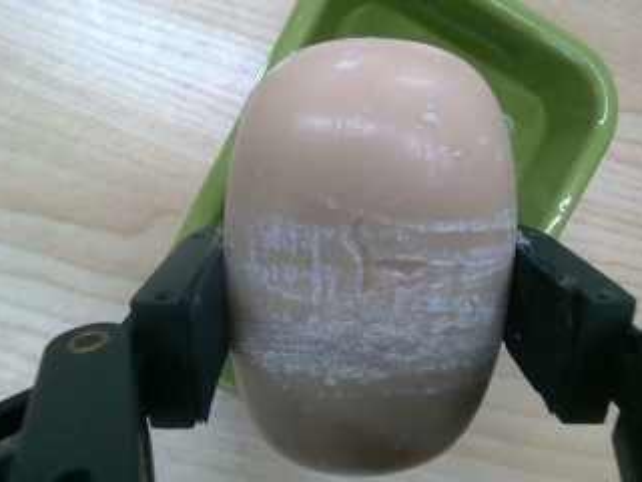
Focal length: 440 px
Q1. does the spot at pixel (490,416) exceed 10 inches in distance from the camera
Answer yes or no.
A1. no

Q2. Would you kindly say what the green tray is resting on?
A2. A light wood-grain surface.

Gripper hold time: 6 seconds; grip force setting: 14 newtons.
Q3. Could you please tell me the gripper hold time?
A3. 6 seconds

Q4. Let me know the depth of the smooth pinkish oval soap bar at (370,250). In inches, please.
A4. 2.8 inches

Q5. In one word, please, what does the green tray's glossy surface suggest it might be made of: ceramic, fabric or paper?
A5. Ceramic

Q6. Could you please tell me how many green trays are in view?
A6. There is one green tray in view.

